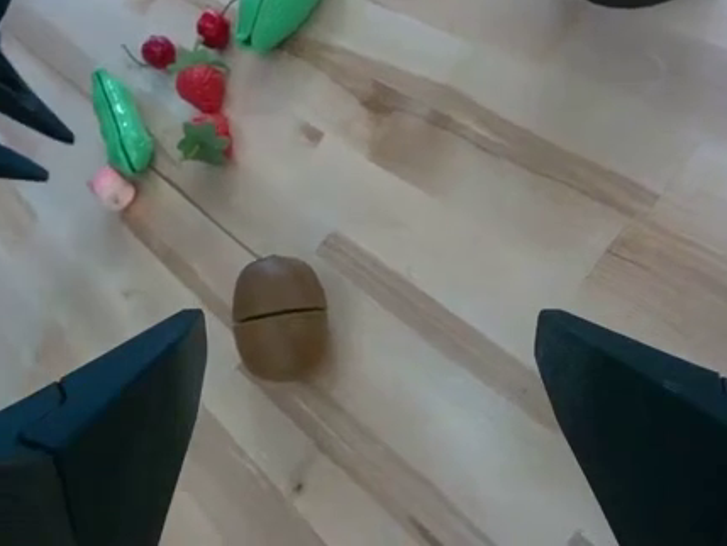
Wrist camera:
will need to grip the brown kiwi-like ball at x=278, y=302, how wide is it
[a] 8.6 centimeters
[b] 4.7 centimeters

b

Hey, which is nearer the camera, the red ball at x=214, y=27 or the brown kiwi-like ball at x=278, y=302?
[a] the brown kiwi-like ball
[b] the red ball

a

